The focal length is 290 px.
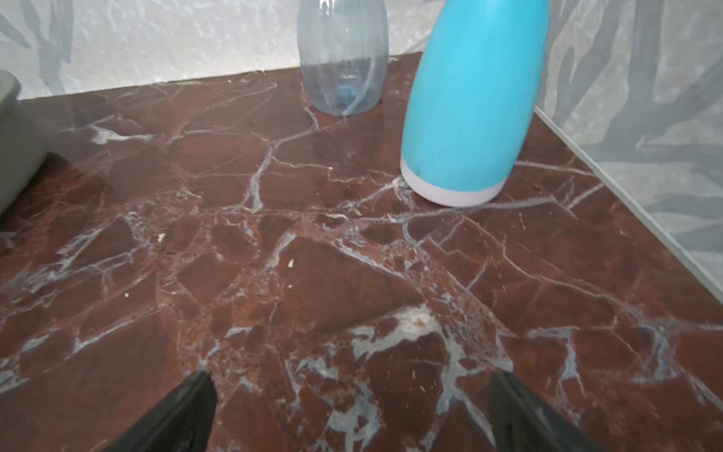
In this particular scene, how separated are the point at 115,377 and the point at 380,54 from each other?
0.292m

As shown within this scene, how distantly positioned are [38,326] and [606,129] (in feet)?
1.599

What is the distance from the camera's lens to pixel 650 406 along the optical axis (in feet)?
0.480

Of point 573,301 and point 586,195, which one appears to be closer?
point 573,301

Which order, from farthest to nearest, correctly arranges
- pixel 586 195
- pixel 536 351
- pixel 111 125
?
pixel 111 125, pixel 586 195, pixel 536 351

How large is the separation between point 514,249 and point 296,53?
13.83 inches

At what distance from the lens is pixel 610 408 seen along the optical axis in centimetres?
14.6

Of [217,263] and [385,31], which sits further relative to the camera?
[385,31]

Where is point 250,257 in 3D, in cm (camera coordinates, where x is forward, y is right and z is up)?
(19.7, -7.7, -2.0)

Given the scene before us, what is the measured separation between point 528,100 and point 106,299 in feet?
0.930

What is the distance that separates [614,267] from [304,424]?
0.205 metres

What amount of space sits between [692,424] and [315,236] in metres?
0.213

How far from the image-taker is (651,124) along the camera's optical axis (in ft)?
0.862

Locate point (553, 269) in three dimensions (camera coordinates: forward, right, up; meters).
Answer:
(0.190, 0.122, -0.026)

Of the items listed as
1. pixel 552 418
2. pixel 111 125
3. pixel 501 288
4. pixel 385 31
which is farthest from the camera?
pixel 111 125

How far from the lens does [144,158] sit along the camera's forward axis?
0.262 m

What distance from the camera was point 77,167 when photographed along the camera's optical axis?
10.06 inches

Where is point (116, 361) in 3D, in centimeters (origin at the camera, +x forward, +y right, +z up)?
(15.8, -13.8, -7.1)

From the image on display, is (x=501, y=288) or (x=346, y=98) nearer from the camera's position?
(x=501, y=288)

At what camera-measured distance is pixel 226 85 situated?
1.105 feet

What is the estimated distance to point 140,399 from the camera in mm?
147

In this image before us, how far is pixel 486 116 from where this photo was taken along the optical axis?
168mm

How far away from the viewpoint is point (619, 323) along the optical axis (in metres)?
0.170
